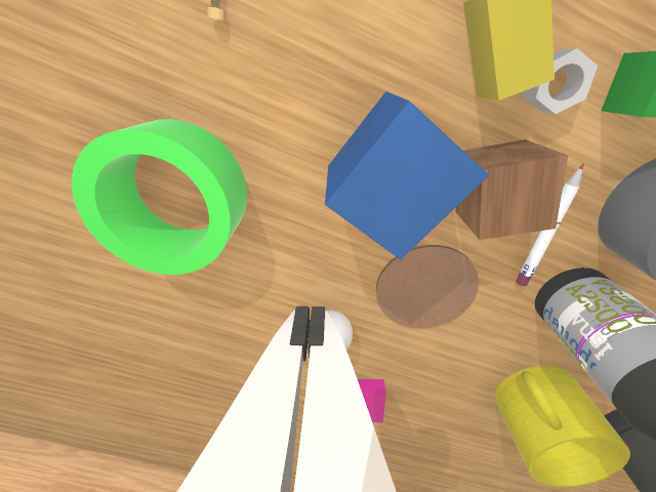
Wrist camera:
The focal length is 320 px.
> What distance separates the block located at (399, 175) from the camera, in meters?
0.164 meters
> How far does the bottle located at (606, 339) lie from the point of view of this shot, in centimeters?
22.9 centimeters
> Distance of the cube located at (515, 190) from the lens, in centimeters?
20.1 centimeters
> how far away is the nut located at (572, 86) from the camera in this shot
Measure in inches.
8.2 inches
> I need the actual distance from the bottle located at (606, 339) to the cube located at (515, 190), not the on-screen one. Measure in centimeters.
13.5 centimeters
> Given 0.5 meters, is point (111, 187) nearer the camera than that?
yes
